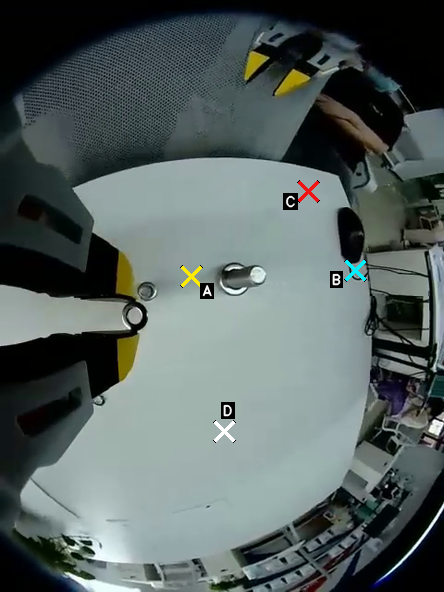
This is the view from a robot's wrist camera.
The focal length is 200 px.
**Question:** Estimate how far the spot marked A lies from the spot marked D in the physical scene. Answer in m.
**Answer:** 0.220 m

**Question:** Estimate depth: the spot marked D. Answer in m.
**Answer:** 0.245 m

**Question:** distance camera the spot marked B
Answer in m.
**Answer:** 0.325 m

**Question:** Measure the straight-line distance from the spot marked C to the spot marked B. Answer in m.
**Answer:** 0.183 m

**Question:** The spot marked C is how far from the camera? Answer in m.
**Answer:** 0.271 m

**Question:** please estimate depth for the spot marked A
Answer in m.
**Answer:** 0.214 m

